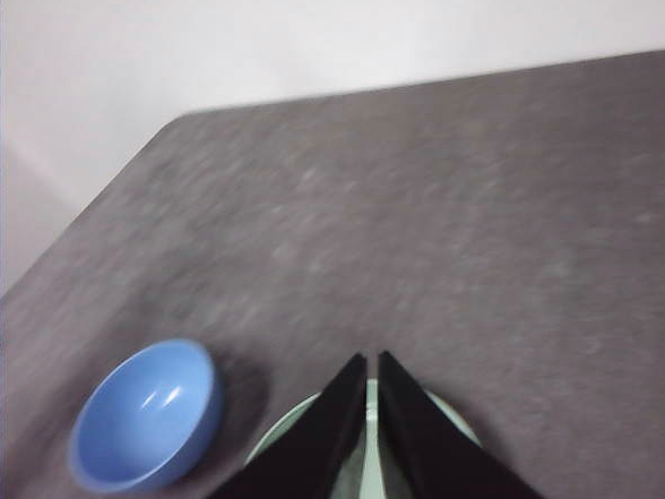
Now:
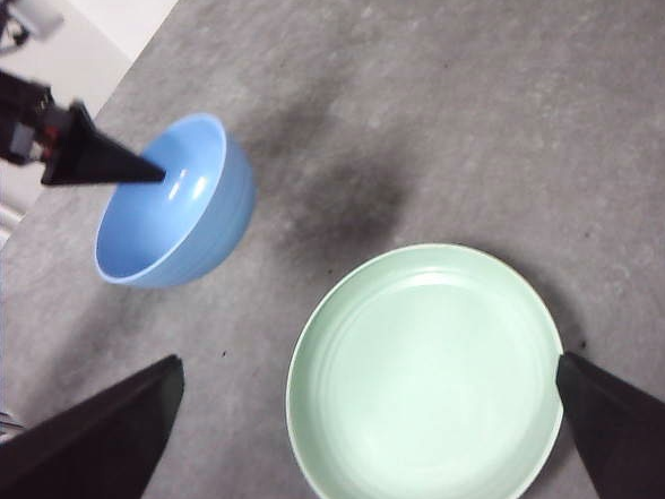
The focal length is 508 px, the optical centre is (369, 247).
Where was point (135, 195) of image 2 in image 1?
moved
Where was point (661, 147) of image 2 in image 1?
[563, 291]
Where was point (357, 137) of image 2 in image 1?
[298, 281]
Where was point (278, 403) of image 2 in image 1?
out of view
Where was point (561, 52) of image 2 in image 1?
[475, 212]
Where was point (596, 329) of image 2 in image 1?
[525, 462]
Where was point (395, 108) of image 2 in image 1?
[333, 255]
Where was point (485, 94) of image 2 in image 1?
[413, 245]
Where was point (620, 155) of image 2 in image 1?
[530, 298]
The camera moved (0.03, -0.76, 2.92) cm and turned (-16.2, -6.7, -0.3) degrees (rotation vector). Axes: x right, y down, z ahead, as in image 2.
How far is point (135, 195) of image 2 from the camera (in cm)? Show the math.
Same point in image 1: it moved, so can't triangulate
Depth ≈ 40.9 cm
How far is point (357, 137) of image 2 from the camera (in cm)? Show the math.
Same point in image 1: (298, 281)
Lens distortion: small
Corrected for the turn = (298, 281) rotated by (16.2, 6.7, 0.3) degrees = (358, 136)
Shift in x = 358 - 357 = 1 px, too small to triangulate
Depth ≈ 52.4 cm
